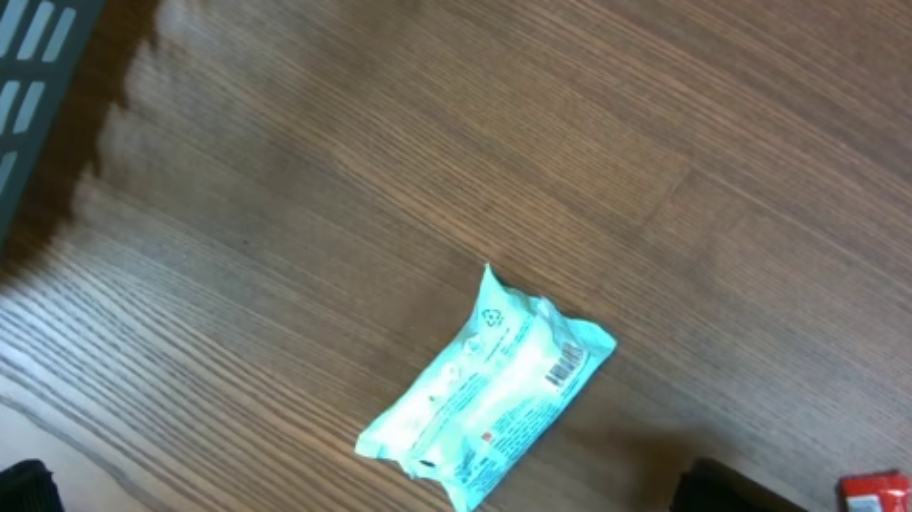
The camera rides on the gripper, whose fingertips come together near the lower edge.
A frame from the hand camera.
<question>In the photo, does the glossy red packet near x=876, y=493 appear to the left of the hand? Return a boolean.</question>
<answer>False</answer>
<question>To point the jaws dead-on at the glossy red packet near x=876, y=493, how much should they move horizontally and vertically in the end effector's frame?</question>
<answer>29.4 centimetres to the right, 19.8 centimetres down.</answer>
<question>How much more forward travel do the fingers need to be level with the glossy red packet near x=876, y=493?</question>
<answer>19.3 centimetres.</answer>
